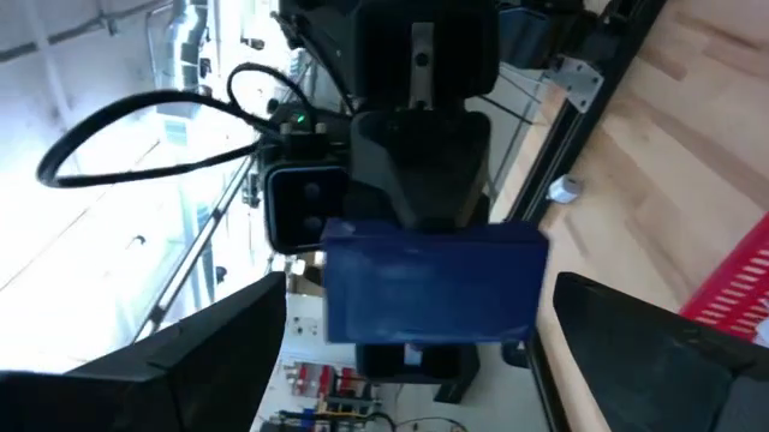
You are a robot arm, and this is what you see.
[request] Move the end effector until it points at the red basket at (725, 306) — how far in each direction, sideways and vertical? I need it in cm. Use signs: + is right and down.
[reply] 22.5, 9.3
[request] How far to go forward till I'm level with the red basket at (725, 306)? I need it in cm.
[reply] 13.6
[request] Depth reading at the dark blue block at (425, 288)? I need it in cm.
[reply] 10.9
